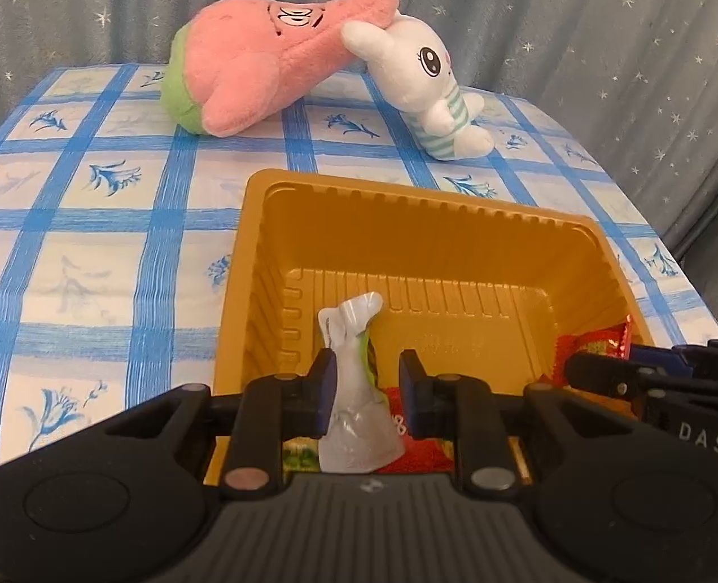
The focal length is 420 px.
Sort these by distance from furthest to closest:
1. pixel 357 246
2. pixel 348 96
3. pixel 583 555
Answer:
1. pixel 348 96
2. pixel 357 246
3. pixel 583 555

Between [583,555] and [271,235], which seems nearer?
[583,555]

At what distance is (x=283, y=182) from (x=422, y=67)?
18.5 cm

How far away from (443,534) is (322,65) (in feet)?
1.302

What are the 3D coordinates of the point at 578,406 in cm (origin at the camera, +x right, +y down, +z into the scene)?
(4.9, 2.7, 8.4)

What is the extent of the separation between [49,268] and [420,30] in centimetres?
38.3

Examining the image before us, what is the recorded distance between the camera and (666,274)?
1.336ft

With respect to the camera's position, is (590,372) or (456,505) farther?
(590,372)

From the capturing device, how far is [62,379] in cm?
20.8

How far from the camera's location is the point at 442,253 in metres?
0.303

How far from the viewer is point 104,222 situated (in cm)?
28.7

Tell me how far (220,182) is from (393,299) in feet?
0.598

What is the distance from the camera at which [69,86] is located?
40.4cm

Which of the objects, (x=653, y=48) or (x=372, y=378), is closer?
(x=372, y=378)

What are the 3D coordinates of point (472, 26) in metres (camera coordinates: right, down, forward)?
(0.172, -0.402, 0.534)

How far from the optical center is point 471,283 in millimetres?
325

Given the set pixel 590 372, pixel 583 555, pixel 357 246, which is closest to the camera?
pixel 583 555

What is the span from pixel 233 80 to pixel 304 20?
0.105 metres

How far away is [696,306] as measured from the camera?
1.269 ft

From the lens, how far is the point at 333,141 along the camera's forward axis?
0.422 m

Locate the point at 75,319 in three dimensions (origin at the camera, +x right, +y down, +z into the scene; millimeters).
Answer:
(-188, 22, 234)

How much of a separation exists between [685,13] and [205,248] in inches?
42.49

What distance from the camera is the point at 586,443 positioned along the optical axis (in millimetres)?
66
